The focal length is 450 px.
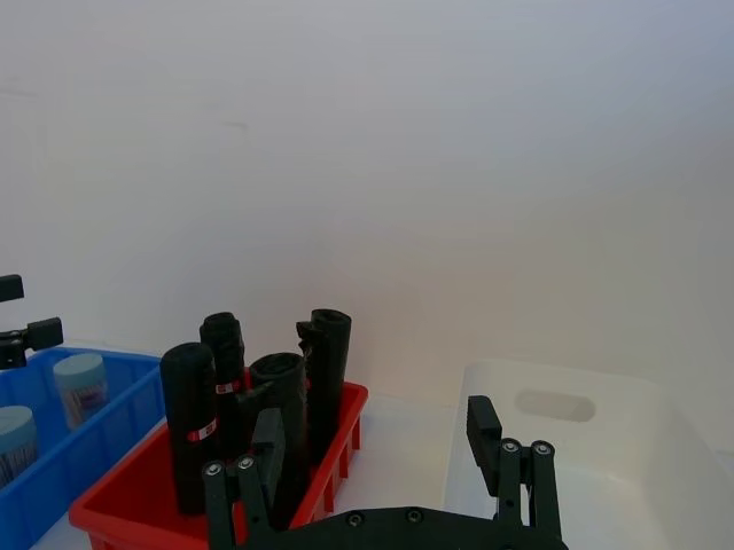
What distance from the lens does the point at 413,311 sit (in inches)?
22.54

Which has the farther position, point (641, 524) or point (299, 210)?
point (299, 210)

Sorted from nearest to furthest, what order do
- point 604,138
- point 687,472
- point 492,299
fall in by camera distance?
point 687,472 → point 604,138 → point 492,299

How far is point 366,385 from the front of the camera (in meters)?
0.629

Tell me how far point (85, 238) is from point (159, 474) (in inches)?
16.99

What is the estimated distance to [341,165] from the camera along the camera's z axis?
0.541 meters

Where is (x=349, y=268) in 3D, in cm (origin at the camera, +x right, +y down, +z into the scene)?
(-2.0, -0.9, 58.0)

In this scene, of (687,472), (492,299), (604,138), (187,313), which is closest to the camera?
(687,472)

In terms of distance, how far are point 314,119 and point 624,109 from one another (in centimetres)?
32.7

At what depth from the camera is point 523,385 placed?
476mm

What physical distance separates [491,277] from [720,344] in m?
0.246

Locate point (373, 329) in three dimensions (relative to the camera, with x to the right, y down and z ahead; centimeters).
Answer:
(1.1, 7.1, 59.8)

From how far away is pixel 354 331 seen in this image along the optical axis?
1.993 feet

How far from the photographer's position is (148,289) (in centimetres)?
68.4

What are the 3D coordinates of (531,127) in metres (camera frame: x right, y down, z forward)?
(0.173, -0.154, 0.467)

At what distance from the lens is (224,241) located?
0.620 metres

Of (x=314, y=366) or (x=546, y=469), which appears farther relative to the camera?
(x=314, y=366)

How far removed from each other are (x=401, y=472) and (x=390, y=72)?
1.424 ft

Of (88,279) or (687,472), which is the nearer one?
(687,472)

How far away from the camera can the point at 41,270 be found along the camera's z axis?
737mm

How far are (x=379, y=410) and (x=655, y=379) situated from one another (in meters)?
0.328

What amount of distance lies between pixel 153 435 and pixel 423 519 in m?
0.396

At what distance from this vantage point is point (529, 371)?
1.546 feet
